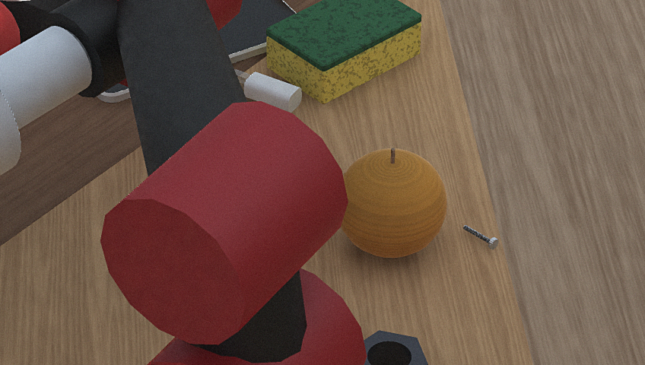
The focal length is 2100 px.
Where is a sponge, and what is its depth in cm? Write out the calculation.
Position in the image: (342, 44)
Opposite edges: (278, 74), (410, 8)
Span in the image = √((410 - 278)² + (74 - 8)²) = 148 px
True span ≈ 10.0 cm
Depth = focal length · true span / span in the image = 2100 · 10.0 / 148 = 141.9 cm
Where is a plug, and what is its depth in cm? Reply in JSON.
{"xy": [270, 90], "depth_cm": 137.6}
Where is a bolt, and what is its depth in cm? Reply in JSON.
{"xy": [490, 242], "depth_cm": 126.8}
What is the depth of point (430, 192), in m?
1.234
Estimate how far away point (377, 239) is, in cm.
123.4
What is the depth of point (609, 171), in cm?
235.1
